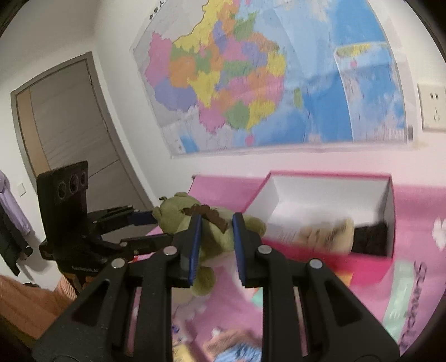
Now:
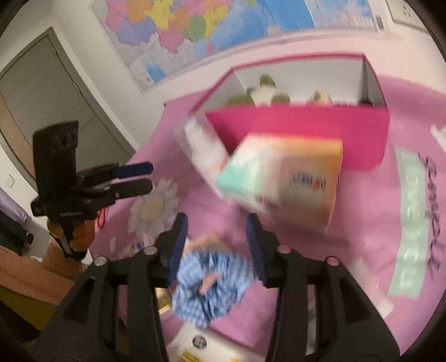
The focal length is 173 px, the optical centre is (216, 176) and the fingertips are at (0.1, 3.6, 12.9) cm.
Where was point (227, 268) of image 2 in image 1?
[252, 356]
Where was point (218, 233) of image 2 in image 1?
[245, 329]
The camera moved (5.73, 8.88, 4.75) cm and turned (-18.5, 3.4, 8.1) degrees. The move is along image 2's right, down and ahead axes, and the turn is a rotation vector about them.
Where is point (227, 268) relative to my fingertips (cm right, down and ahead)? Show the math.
Match in image 1: (252, 356)
Lens distortion: too large to triangulate
Estimated depth ≈ 14.5 cm
Right of the camera ≈ 1.0 cm
Down from the camera ≈ 8.7 cm
From the fingertips = (right, down, depth) − fingertips = (1.0, 8.7, 14.5) − (0.1, 3.6, 12.9) = (0.9, 5.1, 1.6) cm
Is that point where the fingertips would close? no
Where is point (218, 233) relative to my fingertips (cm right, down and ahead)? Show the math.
Match in image 1: (245, 329)
Lens distortion: too large to triangulate
Estimated depth ≈ 20.7 cm
Right of the camera ≈ 0.2 cm
Down from the camera ≈ 7.1 cm
From the fingertips = (right, down, depth) − fingertips = (0.2, 7.1, 20.7) − (0.1, 3.6, 12.9) = (0.1, 3.5, 7.8) cm
Is that point where the fingertips would close? no
